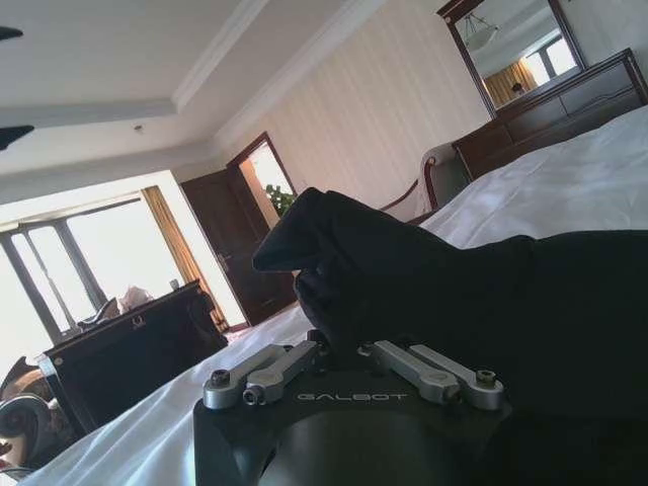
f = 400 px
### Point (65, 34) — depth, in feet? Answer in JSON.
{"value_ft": 8}

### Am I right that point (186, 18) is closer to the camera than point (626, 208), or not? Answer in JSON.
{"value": false}

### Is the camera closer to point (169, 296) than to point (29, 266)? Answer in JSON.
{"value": true}

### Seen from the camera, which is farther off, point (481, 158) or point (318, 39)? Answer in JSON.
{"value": "point (318, 39)"}

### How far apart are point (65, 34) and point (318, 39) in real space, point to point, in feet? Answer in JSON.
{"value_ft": 7}

